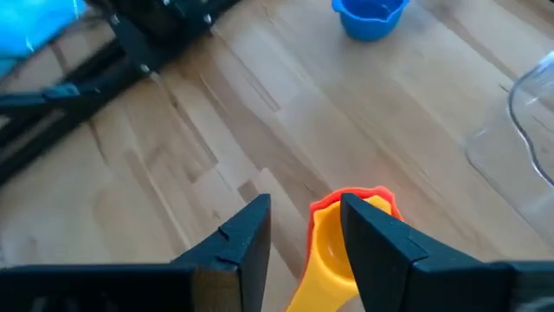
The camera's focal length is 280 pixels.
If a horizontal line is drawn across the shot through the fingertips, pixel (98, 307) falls below it.
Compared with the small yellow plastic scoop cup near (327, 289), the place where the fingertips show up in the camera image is higher.
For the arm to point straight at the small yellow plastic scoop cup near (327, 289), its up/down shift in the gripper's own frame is 13.1 cm down.
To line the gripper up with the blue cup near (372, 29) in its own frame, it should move 9.0 cm right and 7.9 cm up.
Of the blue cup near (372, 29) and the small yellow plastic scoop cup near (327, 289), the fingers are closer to the small yellow plastic scoop cup.
